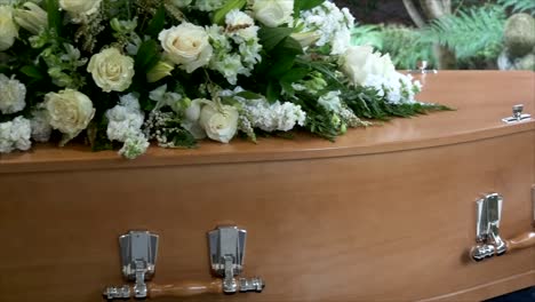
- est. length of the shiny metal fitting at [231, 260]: 0.10 m
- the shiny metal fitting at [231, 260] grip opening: 0.05 m
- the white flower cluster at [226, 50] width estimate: 0.08 m
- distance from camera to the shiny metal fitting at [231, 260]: 1.62 m
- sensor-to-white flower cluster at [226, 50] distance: 1.62 m
